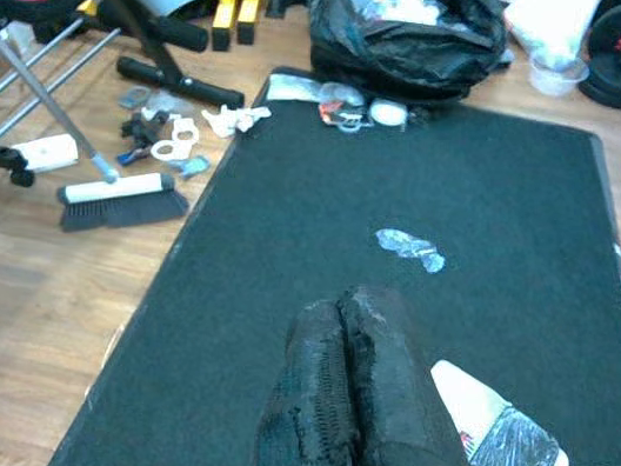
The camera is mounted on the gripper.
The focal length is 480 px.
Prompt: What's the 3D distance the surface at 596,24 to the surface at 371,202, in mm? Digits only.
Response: 939

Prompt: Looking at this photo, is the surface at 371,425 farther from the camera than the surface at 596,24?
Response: No

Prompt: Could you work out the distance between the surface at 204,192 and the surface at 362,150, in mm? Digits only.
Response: 397

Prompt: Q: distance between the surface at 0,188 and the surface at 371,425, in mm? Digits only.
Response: 1189

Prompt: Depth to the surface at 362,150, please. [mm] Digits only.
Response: 1176

